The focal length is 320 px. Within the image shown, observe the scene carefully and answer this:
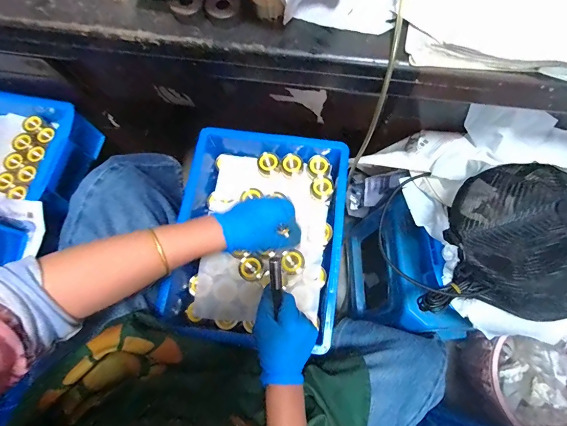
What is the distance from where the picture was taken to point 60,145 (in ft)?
2.015

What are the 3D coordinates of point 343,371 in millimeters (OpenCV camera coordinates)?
(98, 255, 505)

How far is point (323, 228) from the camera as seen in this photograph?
1.831ft

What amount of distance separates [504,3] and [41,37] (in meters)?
0.572

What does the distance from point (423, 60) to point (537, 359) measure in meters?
0.852

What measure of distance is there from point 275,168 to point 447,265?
0.329 m

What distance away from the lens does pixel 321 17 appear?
37.9cm

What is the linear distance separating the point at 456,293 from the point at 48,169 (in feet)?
2.317

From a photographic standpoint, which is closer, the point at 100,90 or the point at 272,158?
the point at 272,158

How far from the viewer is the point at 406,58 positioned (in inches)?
13.93

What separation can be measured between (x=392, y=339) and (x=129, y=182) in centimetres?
49.7

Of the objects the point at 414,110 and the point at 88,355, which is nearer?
the point at 88,355

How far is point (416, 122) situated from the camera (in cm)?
54.8

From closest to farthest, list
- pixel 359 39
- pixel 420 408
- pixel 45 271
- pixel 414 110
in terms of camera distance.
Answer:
1. pixel 45 271
2. pixel 359 39
3. pixel 420 408
4. pixel 414 110

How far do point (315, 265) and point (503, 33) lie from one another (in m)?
0.411

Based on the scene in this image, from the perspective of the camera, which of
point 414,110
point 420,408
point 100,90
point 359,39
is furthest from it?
point 100,90

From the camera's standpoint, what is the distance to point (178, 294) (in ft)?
1.799

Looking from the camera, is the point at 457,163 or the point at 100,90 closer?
the point at 457,163

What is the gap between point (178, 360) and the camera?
16.95 inches

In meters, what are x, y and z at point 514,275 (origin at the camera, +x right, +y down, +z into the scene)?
(0.287, 0.078, 0.368)

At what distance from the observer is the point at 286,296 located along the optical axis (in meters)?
0.419

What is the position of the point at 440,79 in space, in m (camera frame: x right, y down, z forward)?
(0.186, -0.157, 0.358)

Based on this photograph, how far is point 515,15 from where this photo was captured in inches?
13.97
